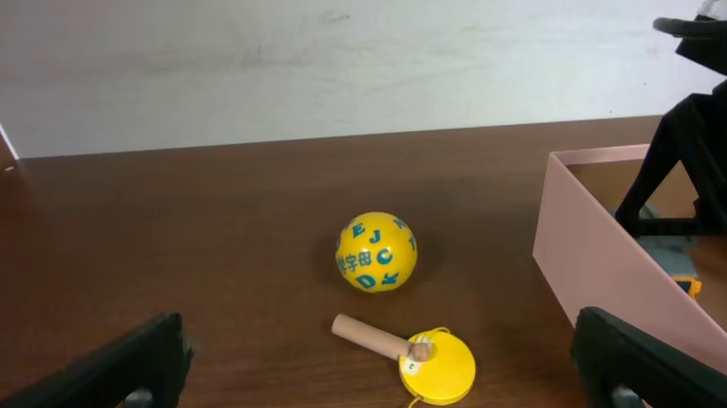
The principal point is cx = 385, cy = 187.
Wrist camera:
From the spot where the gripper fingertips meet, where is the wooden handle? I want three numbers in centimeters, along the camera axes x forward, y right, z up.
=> (19.2, -2.3, -6.7)
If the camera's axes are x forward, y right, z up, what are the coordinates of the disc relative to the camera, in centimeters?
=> (25.6, 3.5, -12.1)
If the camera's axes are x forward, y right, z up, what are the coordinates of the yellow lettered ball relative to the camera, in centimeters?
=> (32.1, -0.7, -4.5)
